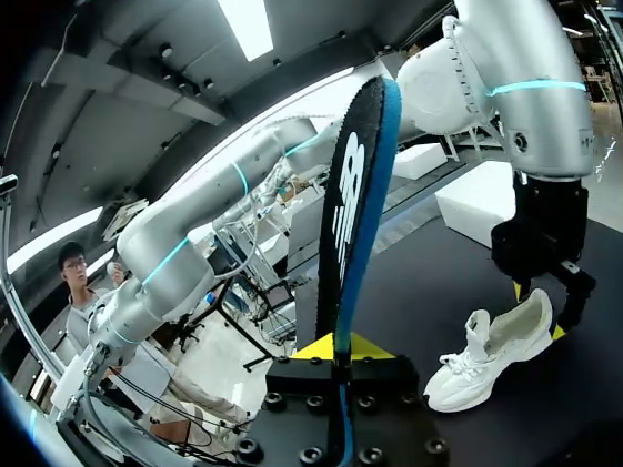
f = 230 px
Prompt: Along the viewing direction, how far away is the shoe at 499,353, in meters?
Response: Around 0.229 meters

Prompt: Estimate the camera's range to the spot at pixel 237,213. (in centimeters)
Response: Around 179.3 centimeters

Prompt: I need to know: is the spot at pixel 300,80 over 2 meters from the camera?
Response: Yes

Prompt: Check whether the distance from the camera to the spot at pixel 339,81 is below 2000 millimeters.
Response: No

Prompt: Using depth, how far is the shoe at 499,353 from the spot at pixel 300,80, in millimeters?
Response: Around 5070 millimeters

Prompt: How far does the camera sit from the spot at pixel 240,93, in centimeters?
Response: Around 404.1 centimeters

